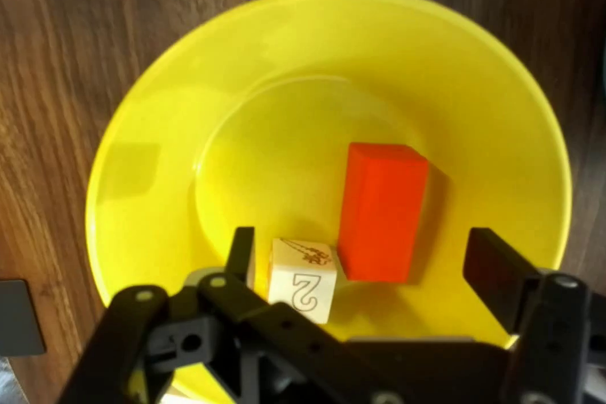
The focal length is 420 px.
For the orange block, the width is 37mm.
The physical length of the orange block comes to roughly 63mm.
